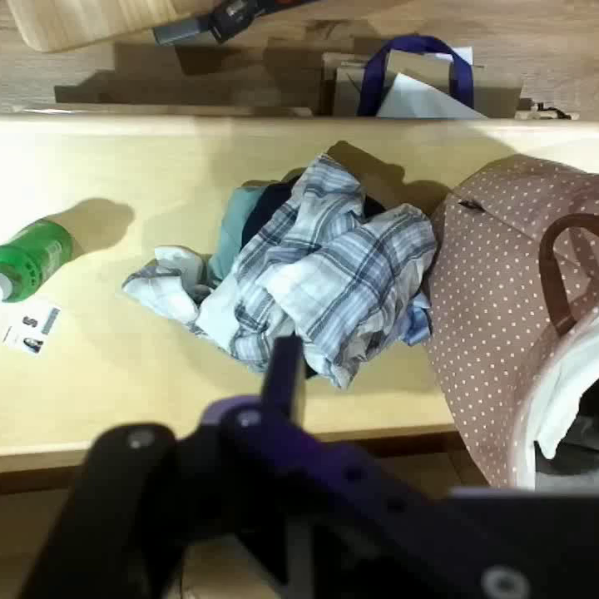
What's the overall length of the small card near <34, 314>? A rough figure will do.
Around 0.08 m, longest side.

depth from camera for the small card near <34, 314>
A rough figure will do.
It's roughly 0.87 m from the lens.

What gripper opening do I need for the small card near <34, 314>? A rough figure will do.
roughly 0.06 m

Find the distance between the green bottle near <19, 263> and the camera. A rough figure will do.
It's 0.70 m away.

